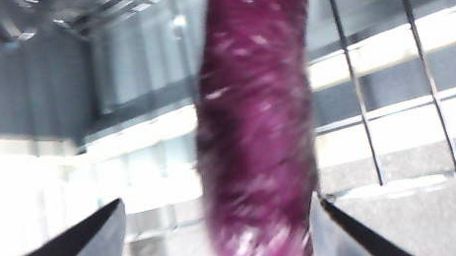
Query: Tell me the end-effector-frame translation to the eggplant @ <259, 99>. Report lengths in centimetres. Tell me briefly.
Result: You'd move 1.0 cm to the right, 3.3 cm up and 1.5 cm forward.
